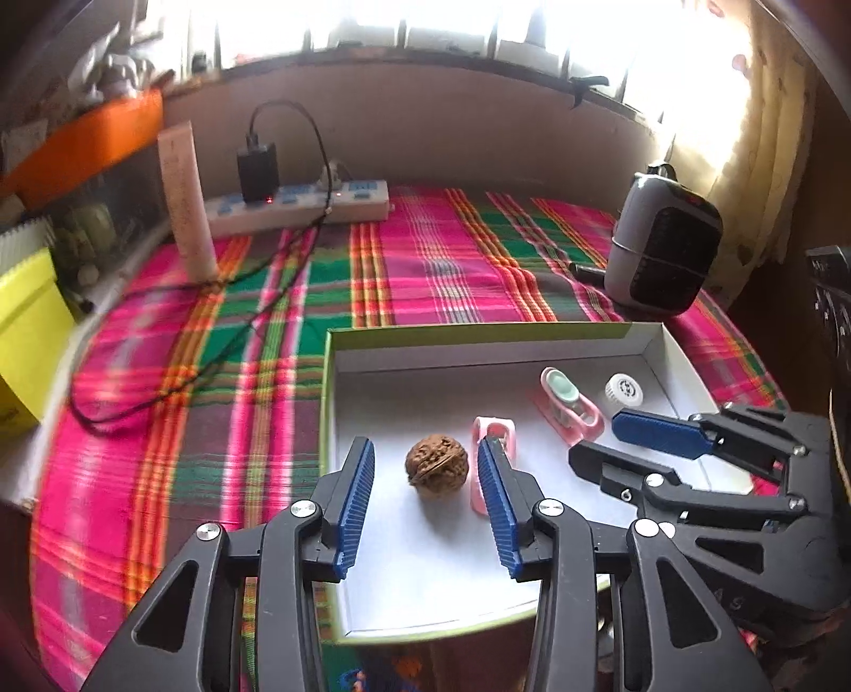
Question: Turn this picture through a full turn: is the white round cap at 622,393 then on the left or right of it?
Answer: Right

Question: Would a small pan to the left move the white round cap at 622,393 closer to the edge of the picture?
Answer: Yes

